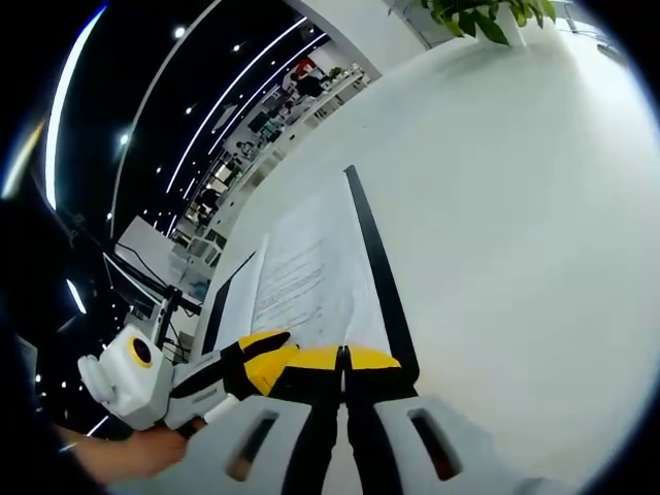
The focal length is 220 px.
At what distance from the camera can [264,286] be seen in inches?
11.72

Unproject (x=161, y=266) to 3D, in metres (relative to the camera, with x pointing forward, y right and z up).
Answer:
(3.200, -3.449, -0.278)

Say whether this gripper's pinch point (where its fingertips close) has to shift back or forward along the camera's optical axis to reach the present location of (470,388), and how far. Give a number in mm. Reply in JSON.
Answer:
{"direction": "back", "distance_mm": 41}

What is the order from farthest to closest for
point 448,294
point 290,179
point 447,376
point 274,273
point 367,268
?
1. point 290,179
2. point 274,273
3. point 367,268
4. point 448,294
5. point 447,376

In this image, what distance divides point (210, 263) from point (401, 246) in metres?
3.510

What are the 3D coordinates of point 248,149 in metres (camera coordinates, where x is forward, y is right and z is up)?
(4.924, -2.384, 2.719)

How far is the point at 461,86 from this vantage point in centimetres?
25.0

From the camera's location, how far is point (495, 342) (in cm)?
8.9

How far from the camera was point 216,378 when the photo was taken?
146 mm

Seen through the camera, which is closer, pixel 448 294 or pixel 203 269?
pixel 448 294

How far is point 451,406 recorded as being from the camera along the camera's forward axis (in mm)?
85

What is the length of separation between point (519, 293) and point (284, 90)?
5.460 m

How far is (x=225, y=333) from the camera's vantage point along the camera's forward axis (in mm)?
345

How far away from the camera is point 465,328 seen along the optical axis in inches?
4.20

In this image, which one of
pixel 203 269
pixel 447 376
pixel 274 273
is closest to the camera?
pixel 447 376

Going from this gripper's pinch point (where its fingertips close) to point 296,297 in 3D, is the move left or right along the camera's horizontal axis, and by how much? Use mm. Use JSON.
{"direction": "left", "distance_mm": 49}

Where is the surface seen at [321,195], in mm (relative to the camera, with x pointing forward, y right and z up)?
(340, -28, 91)

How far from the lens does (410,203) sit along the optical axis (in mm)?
197

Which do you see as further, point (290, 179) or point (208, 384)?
point (290, 179)

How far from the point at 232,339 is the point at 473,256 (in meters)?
0.346

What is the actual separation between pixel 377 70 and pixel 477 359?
279.6 cm

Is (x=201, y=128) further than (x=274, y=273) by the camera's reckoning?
Yes

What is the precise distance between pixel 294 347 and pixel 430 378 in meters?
0.107

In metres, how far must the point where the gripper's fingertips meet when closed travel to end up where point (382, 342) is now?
0.027

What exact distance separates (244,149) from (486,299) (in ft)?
20.009

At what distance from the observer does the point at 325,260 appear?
0.227 meters

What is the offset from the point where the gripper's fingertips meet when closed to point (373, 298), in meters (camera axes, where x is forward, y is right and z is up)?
(0.036, 0.023, 0.027)
